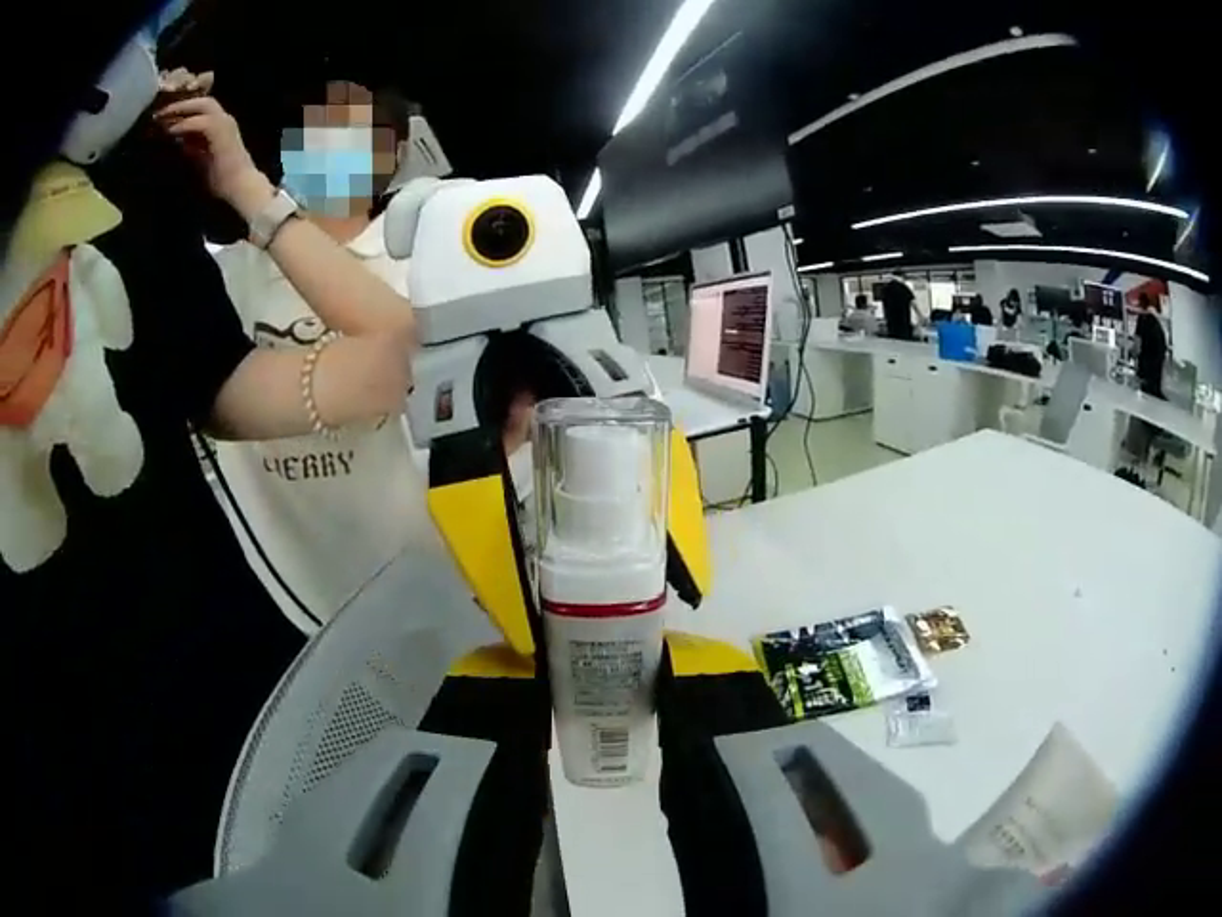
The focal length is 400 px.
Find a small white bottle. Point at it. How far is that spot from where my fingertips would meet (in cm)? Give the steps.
Where the fingertips would meet: pixel (638, 625), depth ≈ 12.8 cm
Small white bottle: pixel (600, 447), depth ≈ 7.6 cm
Ahead = object depth - fingertip depth = 7.6 - 12.8 = -5.2 cm
Right of the fingertips ≈ -1.2 cm
Down from the fingertips ≈ -5.8 cm
Straight-line distance = sqrt(ahead^2 + right^2 + down^2) = sqrt((-5.2)^2 + (-1.2)^2 + (-5.8)^2) = 7.9 cm
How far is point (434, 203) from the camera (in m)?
0.120
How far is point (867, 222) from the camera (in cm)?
374.8
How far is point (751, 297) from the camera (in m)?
0.647
